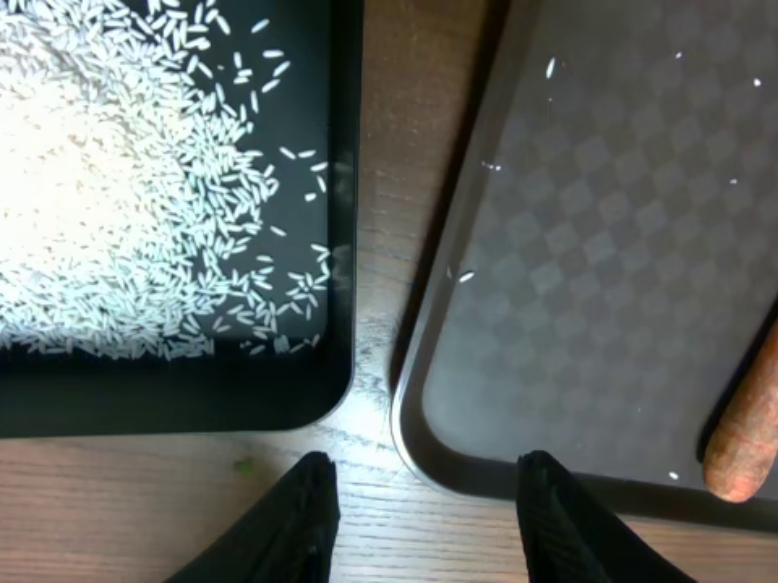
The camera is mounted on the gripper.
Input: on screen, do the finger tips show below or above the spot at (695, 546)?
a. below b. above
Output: b. above
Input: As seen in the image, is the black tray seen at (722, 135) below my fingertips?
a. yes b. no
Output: b. no
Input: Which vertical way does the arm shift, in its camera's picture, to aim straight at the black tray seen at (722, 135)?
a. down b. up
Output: b. up
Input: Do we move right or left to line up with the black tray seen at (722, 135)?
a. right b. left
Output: a. right
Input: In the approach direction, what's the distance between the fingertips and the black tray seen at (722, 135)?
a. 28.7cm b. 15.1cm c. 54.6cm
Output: b. 15.1cm
